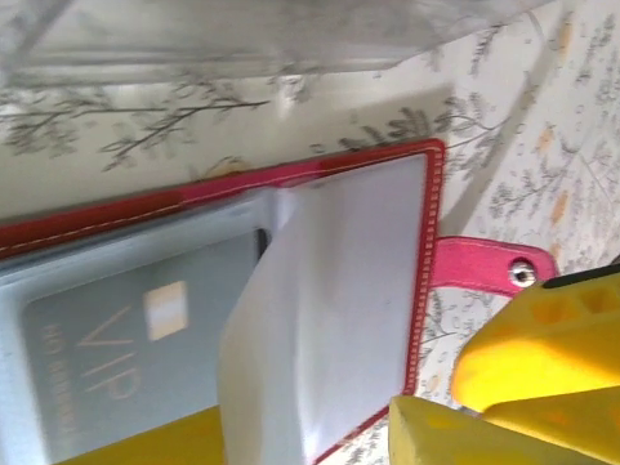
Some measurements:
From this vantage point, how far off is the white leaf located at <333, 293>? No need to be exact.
It's 14 cm away.
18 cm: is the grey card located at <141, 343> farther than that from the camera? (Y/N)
N
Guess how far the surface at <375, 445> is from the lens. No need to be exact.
Estimated at 21 cm.
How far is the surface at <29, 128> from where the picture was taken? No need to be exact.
I'd estimate 8 cm.
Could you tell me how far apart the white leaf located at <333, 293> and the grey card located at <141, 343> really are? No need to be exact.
Close to 6 cm.
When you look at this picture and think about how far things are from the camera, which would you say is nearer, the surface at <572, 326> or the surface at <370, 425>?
The surface at <572, 326> is closer.
